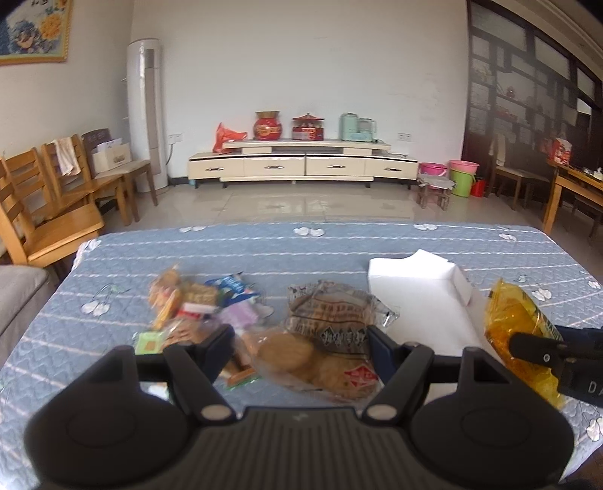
(1) Report the depth value at point (331, 170). [metres]
Solution: Looks like 2.40 m.
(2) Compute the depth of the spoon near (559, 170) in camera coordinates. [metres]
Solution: I don't see a spoon.
(3) Say the depth of point (132, 192). [metres]
Solution: The camera is 1.75 m from point (132, 192).
(4) Locate a blue quilted table with one point.
Solution: (264, 245)
